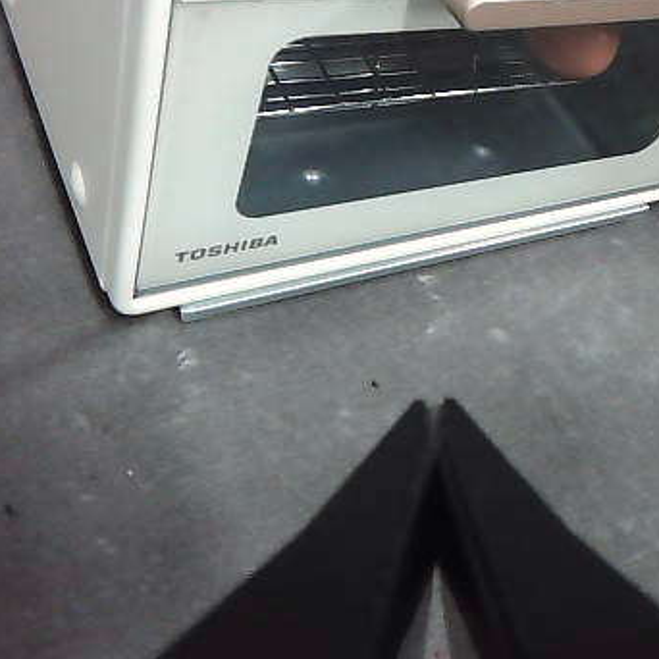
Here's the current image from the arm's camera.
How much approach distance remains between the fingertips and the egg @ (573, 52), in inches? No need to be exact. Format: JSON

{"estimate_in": 11}

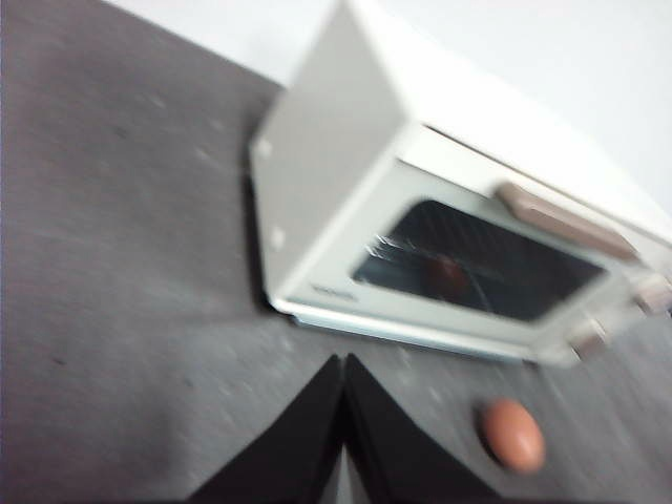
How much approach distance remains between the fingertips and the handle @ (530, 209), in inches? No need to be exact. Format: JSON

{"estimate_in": 7}

